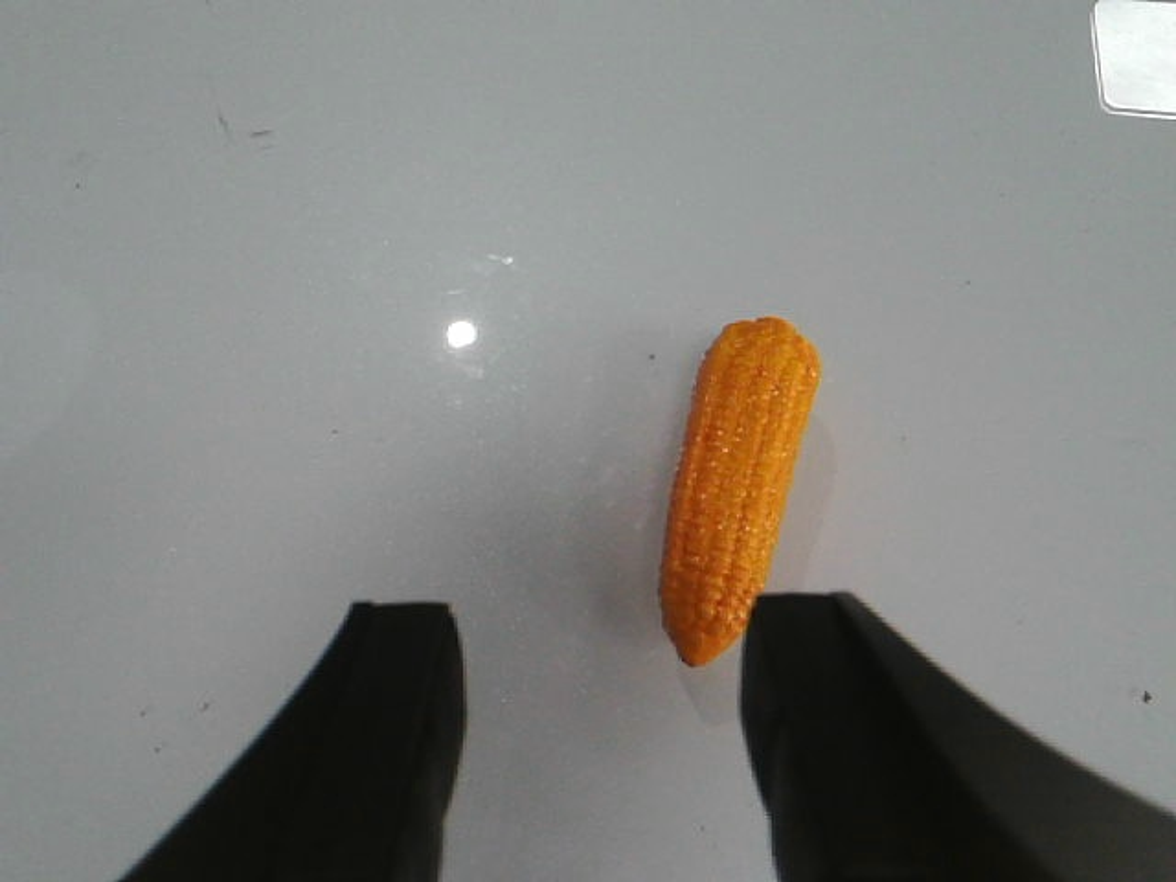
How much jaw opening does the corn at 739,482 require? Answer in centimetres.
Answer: 4.2 centimetres
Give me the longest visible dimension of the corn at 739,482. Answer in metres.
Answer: 0.137 metres
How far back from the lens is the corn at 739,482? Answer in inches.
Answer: 12.9 inches
